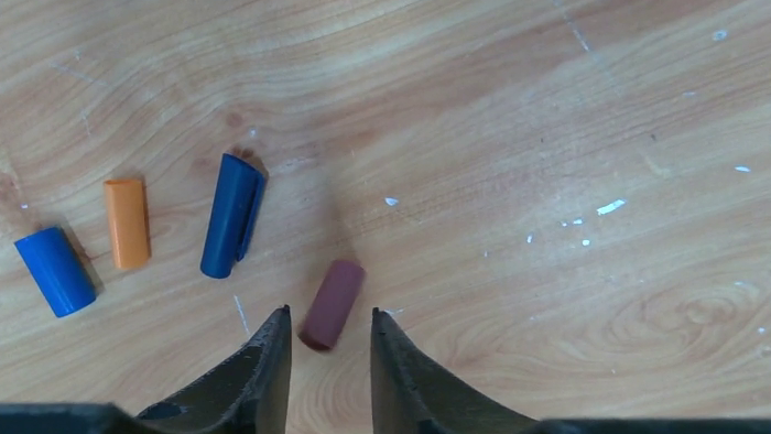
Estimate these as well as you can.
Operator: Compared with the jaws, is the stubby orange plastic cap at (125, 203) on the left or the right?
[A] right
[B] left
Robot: B
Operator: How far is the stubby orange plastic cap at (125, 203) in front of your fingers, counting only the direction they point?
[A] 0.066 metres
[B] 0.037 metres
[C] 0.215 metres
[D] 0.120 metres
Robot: B
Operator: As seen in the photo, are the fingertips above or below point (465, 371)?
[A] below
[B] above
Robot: B
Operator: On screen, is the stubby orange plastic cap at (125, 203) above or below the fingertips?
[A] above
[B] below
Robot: A
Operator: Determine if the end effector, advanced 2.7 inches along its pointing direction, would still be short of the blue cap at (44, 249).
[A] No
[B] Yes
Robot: A
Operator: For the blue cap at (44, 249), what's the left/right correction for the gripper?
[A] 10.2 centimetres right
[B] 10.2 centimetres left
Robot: B
